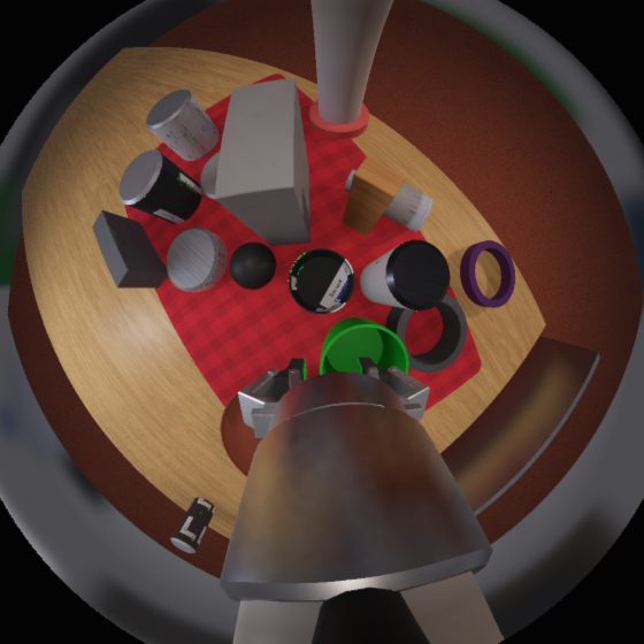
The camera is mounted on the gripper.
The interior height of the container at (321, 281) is 1.3 inches.
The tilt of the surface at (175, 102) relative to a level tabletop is 1°.
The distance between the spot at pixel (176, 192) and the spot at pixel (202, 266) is 4.1 inches.
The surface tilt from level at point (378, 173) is 0°.
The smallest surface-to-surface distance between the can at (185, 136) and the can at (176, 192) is 1.4 inches.
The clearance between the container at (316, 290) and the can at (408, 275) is 0.4 inches.
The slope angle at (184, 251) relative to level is 0°.
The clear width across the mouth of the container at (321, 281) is 2.8 inches.
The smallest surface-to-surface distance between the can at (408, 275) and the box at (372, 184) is 1.4 inches.
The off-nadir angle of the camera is 7°.
